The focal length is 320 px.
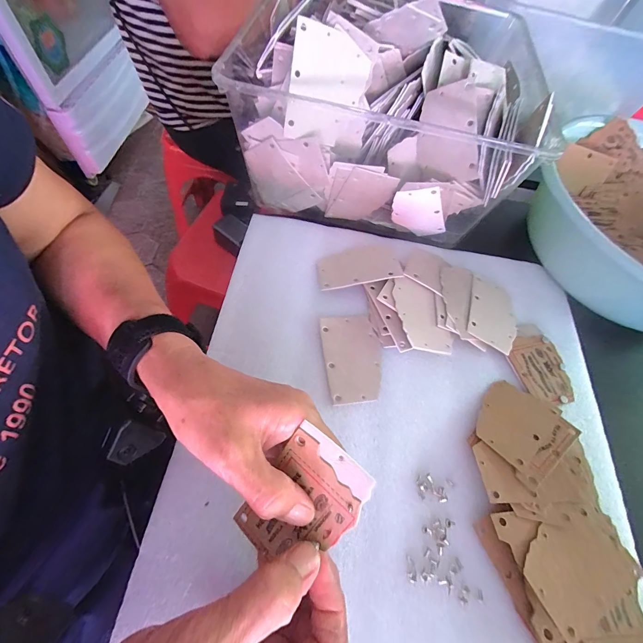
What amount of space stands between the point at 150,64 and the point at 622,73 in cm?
92.7

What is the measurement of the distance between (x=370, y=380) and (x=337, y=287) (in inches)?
3.89

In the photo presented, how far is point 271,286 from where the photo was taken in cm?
33.2

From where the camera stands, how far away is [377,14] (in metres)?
0.32

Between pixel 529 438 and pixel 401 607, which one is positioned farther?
pixel 529 438

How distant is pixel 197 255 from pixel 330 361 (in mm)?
920

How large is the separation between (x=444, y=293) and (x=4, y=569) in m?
0.41

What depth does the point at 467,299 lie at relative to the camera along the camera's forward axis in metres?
0.33

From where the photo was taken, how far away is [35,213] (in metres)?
0.24

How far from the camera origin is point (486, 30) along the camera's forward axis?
1.497 ft

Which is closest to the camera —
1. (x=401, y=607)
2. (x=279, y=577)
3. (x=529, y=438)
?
(x=279, y=577)

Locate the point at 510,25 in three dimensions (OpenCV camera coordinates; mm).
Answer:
(245, -383, 416)

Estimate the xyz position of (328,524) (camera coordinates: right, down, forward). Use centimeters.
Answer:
(0.4, 11.5, 18.1)

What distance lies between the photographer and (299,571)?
6.37 inches

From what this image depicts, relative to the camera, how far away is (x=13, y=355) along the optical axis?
0.20m

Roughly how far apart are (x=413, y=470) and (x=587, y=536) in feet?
0.42

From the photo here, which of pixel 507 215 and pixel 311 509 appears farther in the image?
pixel 507 215

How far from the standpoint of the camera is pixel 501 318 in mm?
335

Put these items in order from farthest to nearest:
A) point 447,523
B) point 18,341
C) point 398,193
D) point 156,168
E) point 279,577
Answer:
point 156,168, point 398,193, point 447,523, point 18,341, point 279,577

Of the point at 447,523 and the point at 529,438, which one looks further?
the point at 529,438

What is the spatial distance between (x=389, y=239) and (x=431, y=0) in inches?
8.55

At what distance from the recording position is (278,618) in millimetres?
145

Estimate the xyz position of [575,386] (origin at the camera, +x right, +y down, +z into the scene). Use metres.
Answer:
(0.249, 0.064, 0.315)
